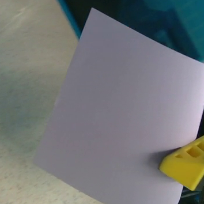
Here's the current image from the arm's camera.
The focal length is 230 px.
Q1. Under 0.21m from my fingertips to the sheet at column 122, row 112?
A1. yes

